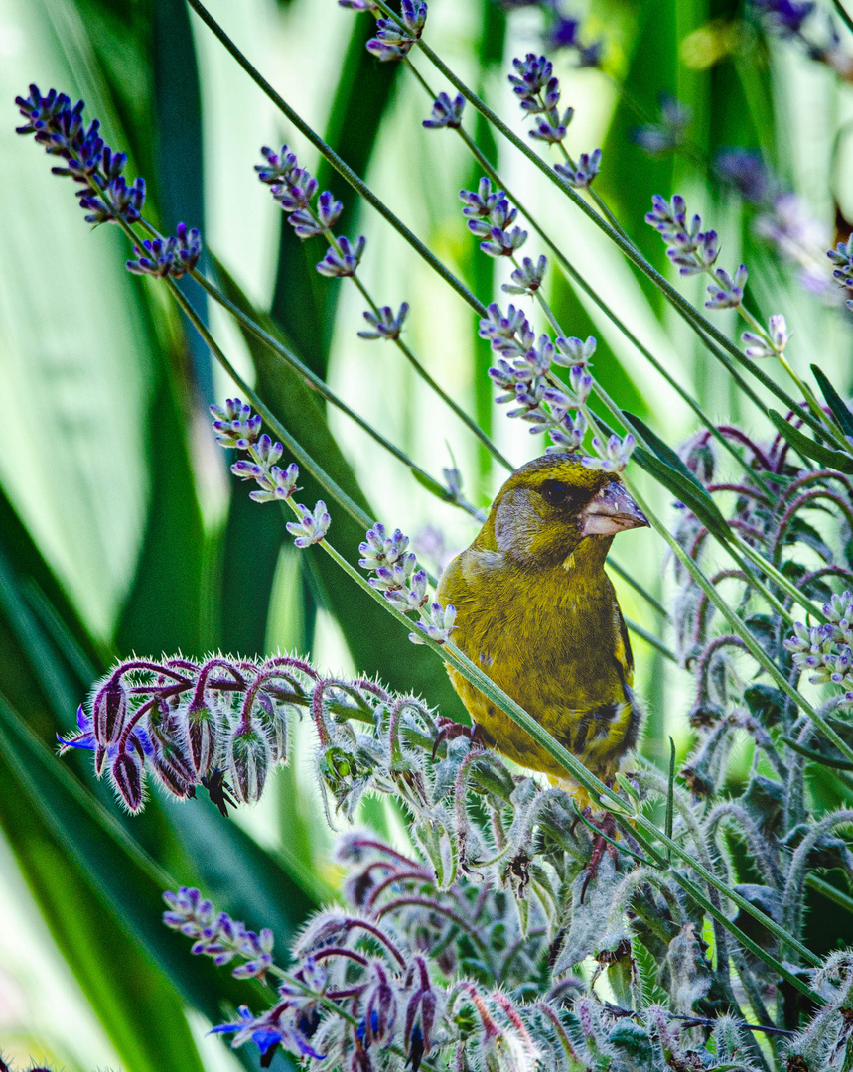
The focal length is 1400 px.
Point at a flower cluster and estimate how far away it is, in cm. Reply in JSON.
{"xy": [191, 726], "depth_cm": 31.1}
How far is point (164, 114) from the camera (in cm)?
46.4
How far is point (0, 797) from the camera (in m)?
0.429
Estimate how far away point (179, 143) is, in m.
0.463
